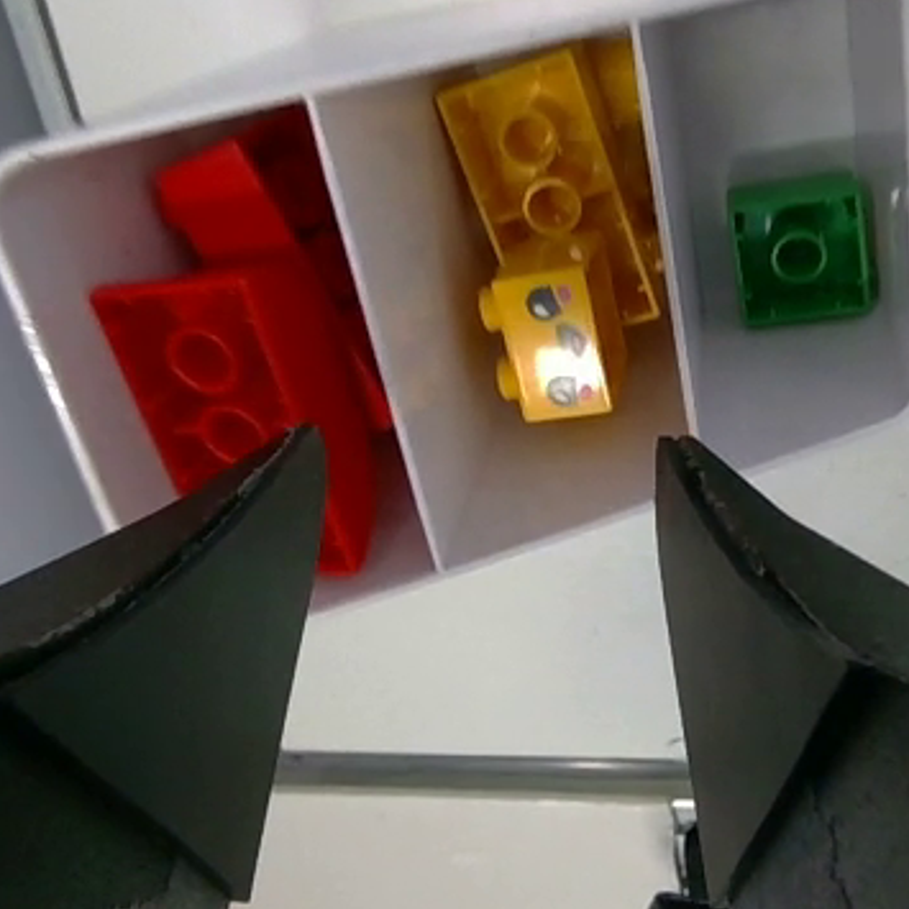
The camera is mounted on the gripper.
If the two objects switched spots, which would shift right in the camera's view, the small yellow plastic brick at (549, 300) or the green brick at (805, 259)?
=> the small yellow plastic brick
Which way does the small yellow plastic brick at (549, 300) slide in the picture if it's pulled toward the green brick at (805, 259), left or right?
=> right
